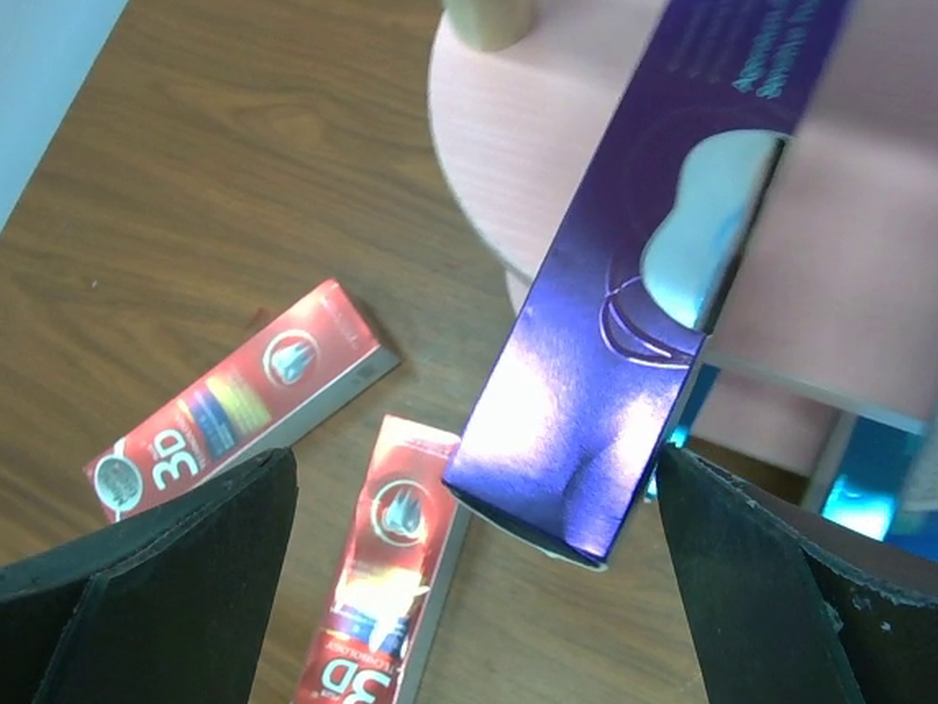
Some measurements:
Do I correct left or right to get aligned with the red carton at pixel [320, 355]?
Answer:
left
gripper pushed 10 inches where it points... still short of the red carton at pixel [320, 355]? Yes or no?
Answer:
no
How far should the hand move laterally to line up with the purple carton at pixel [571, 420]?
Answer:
2.1 centimetres right
